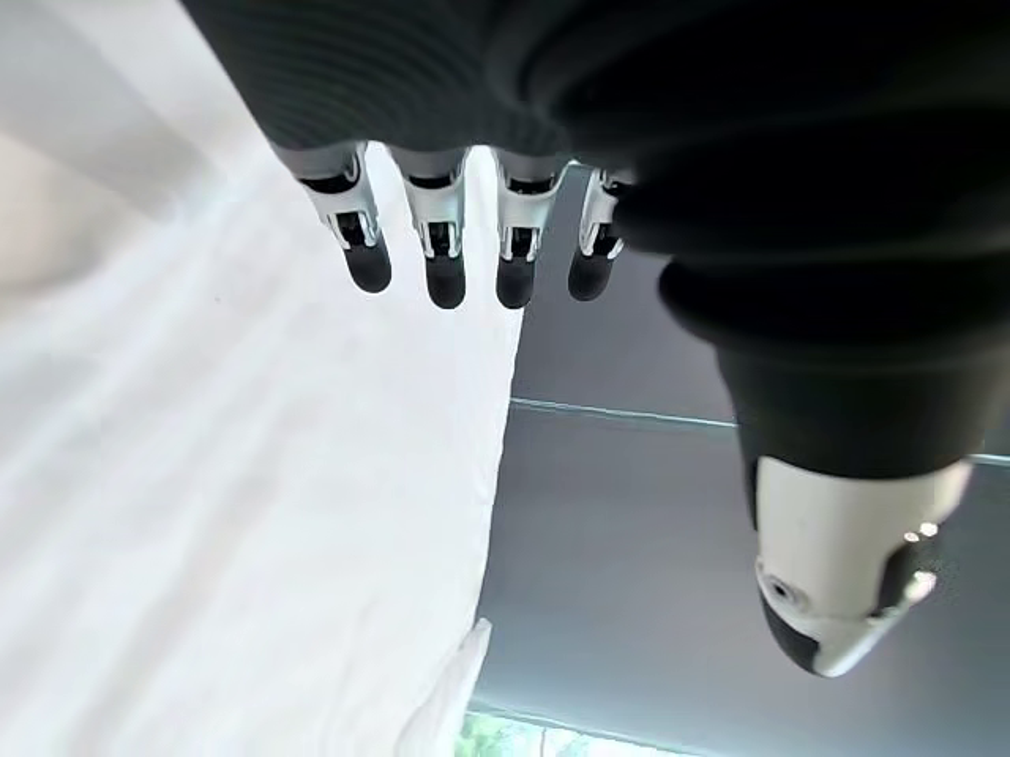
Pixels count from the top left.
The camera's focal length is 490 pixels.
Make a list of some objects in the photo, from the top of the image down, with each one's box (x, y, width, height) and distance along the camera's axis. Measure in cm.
- white cloth: [0, 0, 521, 757]; 26.6 cm
- gray partition panel: [475, 410, 535, 347]; 107.5 cm

